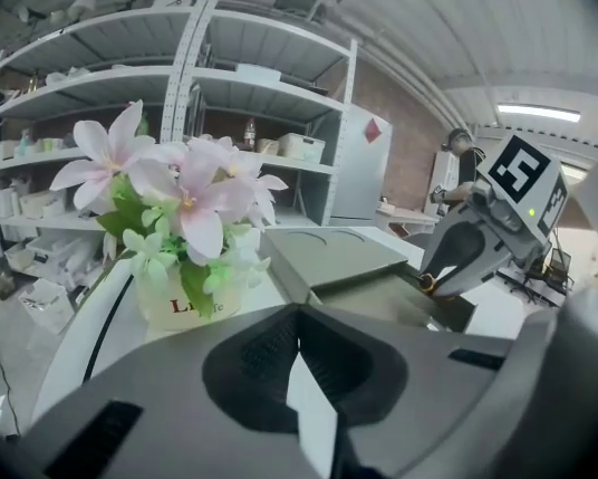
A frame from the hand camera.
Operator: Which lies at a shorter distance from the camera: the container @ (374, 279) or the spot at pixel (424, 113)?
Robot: the container @ (374, 279)
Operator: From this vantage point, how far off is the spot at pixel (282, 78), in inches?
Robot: 44.6 in
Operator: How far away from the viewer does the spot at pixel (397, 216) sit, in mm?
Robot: 1720 mm
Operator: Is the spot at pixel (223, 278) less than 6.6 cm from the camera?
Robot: no
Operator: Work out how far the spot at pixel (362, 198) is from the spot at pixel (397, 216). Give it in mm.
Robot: 717 mm
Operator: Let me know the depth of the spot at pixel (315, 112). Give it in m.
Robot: 1.048 m
